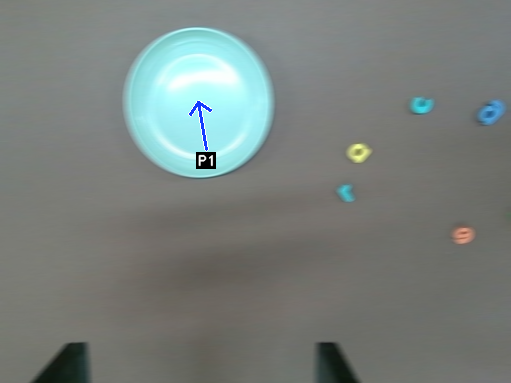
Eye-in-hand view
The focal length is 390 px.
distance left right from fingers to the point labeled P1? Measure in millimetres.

About 32 millimeters left.

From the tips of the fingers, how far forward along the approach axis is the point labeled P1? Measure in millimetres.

391 millimeters from the fingertips.

